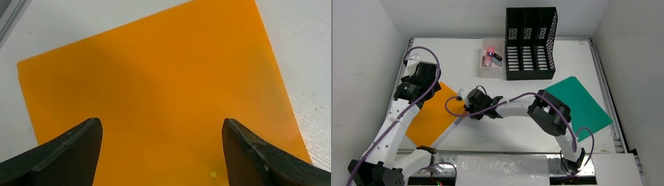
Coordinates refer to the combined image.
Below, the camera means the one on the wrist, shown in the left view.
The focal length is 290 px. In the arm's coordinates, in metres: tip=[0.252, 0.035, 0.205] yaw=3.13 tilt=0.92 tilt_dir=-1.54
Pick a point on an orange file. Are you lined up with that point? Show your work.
Orange file: at (155, 89)
Where the gripper would land if it went straight down: (176, 112)
Error right in the picture ≈ -0.026 m
Error up in the picture ≈ 0.028 m
Picture right, in the arm's axes = (cos(yaw), sin(yaw)) = (cos(3.13), sin(3.13)) = (-1.000, 0.012)
Picture up, in the arm's axes = (-sin(yaw), cos(yaw)) = (-0.012, -1.000)
Move = error right · picture right + error up · picture up = -0.026 · (-1.000, 0.012) + 0.028 · (-0.012, -1.000) = (0.026, -0.028) m
Target = tip + move = (0.252, 0.035) + (0.026, -0.028) = (0.278, 0.007) m
Distance to move = √(0.026² + (-0.028)²) = 0.038 m
Lined up (within 0.02 m)? 0.038 ≥ 0.02, so no
